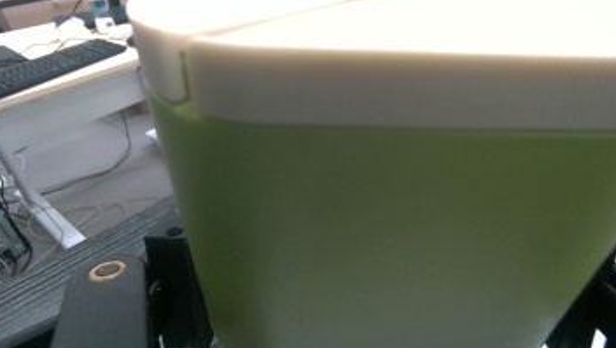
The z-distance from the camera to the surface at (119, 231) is 0.24 meters.
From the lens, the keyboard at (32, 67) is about 1.06 meters away.
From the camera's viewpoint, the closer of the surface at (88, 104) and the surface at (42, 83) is the surface at (42, 83).
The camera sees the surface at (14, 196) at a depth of 1.51 meters.
